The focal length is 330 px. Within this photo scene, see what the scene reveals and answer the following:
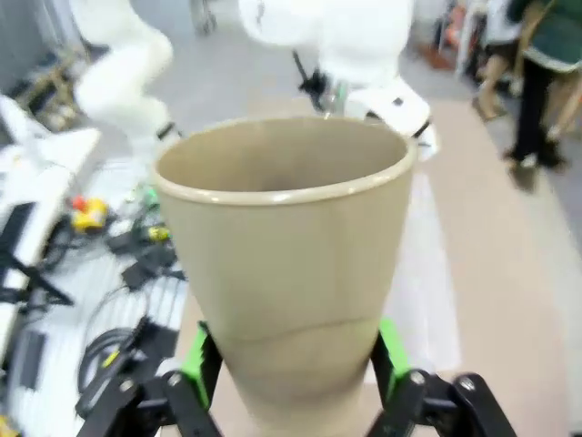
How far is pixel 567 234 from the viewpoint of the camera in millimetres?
1377

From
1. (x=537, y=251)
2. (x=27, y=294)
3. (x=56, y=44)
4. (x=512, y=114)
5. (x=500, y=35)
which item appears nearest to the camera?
(x=537, y=251)

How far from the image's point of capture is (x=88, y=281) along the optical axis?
0.674m

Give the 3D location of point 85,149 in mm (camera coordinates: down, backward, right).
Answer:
(-258, -888, -659)

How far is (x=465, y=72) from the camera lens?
2.294 m

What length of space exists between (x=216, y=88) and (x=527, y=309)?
255.1 centimetres

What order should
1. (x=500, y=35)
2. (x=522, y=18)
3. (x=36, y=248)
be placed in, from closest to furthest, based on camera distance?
(x=36, y=248)
(x=522, y=18)
(x=500, y=35)

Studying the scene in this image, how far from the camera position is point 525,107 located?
1371 millimetres

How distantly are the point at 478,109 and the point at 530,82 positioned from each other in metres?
0.779

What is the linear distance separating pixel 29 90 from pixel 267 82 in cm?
204.8

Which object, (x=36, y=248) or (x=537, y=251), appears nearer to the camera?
(x=537, y=251)

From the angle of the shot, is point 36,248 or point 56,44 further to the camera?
point 56,44

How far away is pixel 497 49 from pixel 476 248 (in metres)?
1.850

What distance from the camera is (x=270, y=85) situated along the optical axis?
236.3cm

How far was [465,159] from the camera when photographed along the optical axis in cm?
59.9

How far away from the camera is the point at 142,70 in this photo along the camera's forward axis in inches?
21.15

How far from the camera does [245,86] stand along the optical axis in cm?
239.1

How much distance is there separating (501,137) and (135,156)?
220.4 centimetres

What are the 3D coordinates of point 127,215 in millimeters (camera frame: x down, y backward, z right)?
(-37, -720, -392)

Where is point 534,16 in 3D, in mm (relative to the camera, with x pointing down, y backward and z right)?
(-1001, -992, 1133)

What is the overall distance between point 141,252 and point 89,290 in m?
0.172

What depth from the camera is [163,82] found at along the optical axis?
262.8 cm

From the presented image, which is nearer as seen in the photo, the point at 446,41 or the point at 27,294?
the point at 27,294
